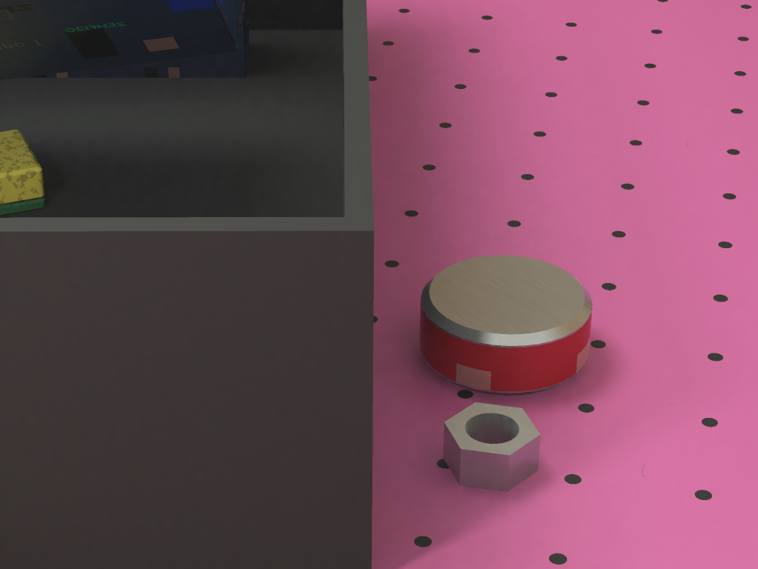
camera distance: the spot at pixel <406, 310> less than the spot at pixel <543, 539>?
No

camera distance: the nut at pixel <491, 447> less than the spot at pixel <337, 150>?
Yes

camera distance: the spot at pixel <633, 428> less than the spot at pixel <90, 44>?
Yes

